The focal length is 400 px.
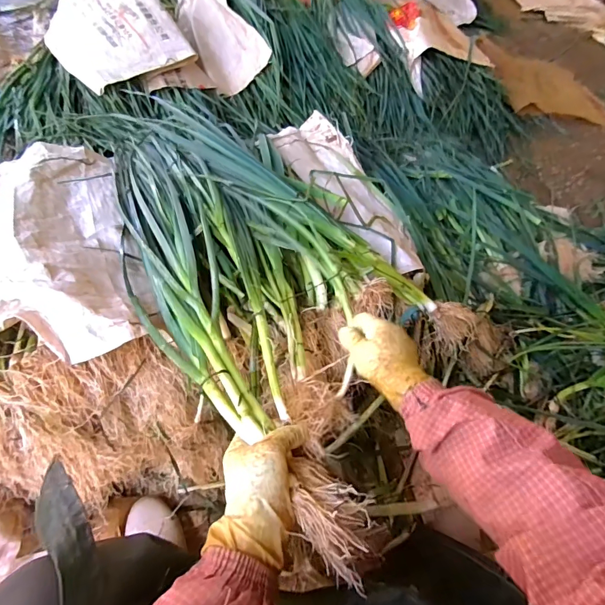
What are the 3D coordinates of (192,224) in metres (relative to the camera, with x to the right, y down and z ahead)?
(-0.187, -0.132, 0.663)

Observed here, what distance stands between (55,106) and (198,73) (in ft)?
1.35

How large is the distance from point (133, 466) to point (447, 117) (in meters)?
1.39

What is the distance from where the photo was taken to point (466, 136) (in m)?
1.39

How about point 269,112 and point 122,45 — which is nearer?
point 122,45

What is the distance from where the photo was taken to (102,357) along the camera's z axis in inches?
21.15

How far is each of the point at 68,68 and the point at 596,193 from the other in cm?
164.5

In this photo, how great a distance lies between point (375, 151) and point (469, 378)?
2.191 ft

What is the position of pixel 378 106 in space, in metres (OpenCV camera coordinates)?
(0.253, -0.657, 1.322)

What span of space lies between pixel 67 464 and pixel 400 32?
159.5 cm

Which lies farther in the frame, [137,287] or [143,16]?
[143,16]

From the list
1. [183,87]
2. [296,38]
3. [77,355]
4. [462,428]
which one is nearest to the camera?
[462,428]

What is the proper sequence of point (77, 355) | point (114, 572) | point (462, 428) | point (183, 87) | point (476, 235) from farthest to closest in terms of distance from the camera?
1. point (183, 87)
2. point (476, 235)
3. point (77, 355)
4. point (462, 428)
5. point (114, 572)

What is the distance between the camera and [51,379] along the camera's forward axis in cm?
51.4

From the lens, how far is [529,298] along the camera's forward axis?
0.95 metres

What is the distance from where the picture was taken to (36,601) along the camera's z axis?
0.892 ft

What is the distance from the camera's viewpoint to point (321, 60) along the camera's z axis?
1.23 metres

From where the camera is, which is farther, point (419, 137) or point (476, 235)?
point (419, 137)

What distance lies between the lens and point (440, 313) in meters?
0.67

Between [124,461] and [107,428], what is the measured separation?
0.220 ft

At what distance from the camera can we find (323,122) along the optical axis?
38.87 inches

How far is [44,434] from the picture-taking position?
0.53 m

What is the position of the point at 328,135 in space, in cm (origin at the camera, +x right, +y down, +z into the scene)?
(6.3, -41.0, 96.7)
